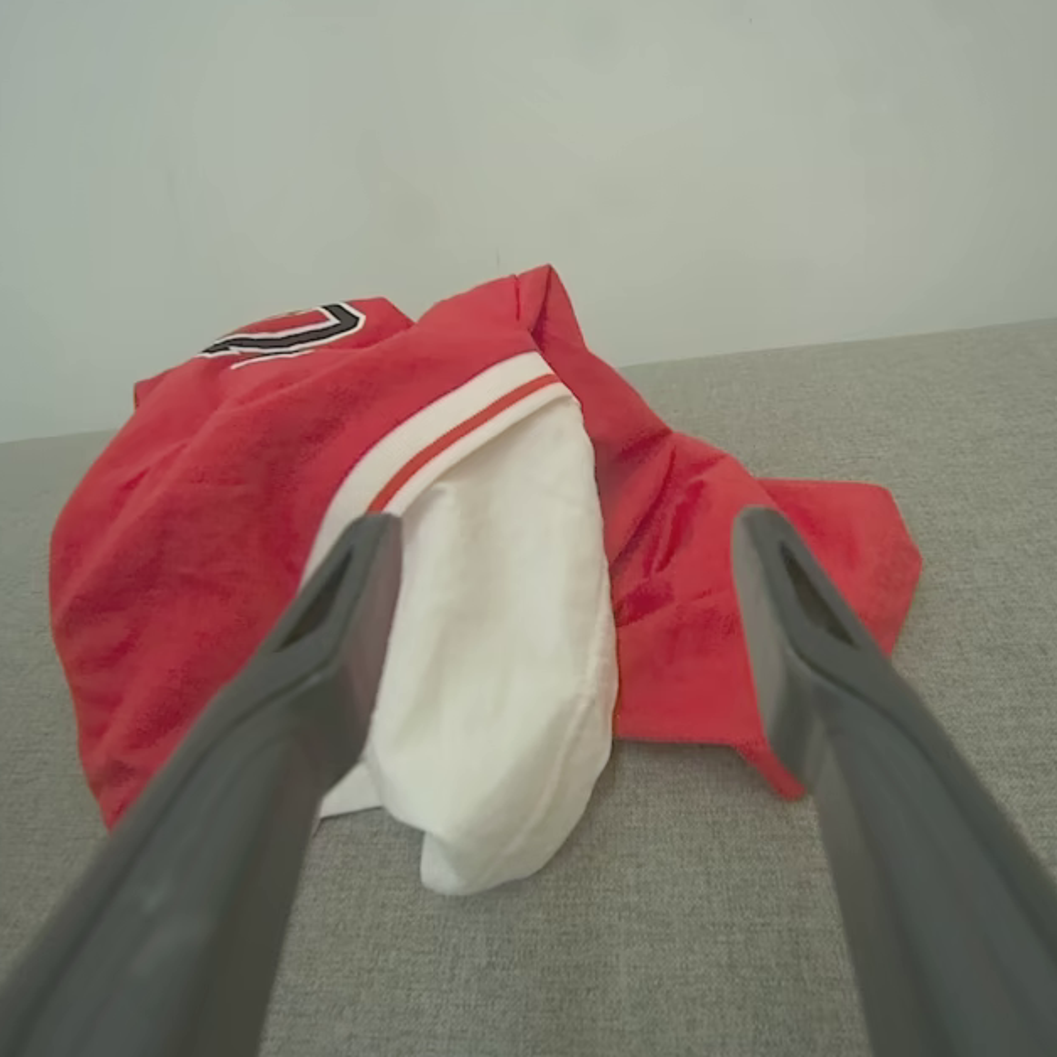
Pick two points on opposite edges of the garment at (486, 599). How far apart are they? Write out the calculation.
Physical span ≈ 14.8 cm
Edges: (423, 319), (545, 860)
Span in the image = √((545 − 423)² + (860 − 319)²) = 555 px
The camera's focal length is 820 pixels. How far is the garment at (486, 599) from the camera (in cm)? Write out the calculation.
Distance = focal length × physical span ÷ span in the image = 820 × 14.8 ÷ 555 = 21.9 cm
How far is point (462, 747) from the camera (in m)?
0.19
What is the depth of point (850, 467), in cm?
32.5
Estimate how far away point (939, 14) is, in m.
0.52
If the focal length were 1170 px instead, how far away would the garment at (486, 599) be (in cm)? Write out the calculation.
Distance = focal length × physical span ÷ span in the image = 1170 × 14.8 ÷ 555 = 31.2 cm
